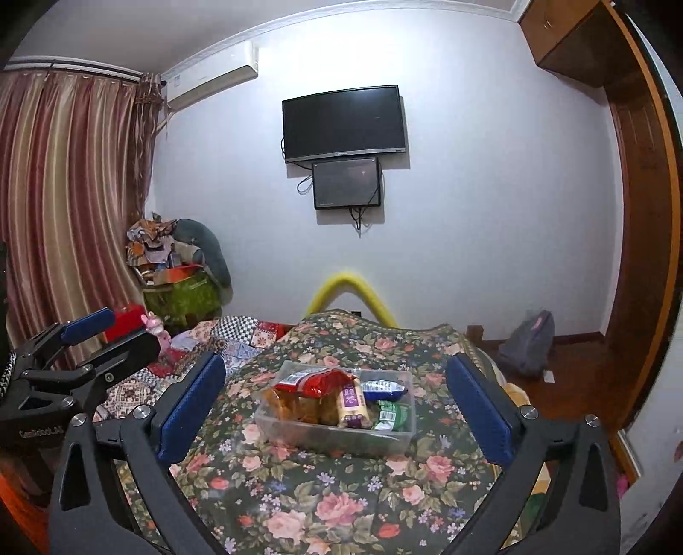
the grey backpack seen at (x=527, y=342) depth value ... 1.2 metres
the red bag seen at (x=318, y=382) camera distance ... 0.4 metres
the spot at (x=534, y=254) range from camera ... 1.3 metres
camera depth of the spot at (x=181, y=278) ... 1.5 metres
the spot at (x=294, y=493) range from camera ... 0.3 metres
farther of the spot at (x=358, y=128) and the spot at (x=442, y=292) ... the spot at (x=442, y=292)
